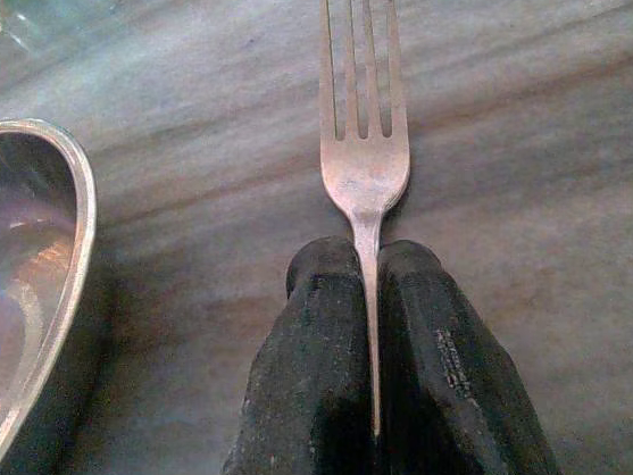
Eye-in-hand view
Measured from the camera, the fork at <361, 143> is 12.2 cm away.
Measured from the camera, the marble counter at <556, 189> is 9.5 cm away.
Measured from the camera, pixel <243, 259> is 11.4 cm away.
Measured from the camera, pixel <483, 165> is 10.5 cm away.
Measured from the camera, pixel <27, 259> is 14.0 cm away.
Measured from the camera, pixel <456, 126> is 11.3 cm away.
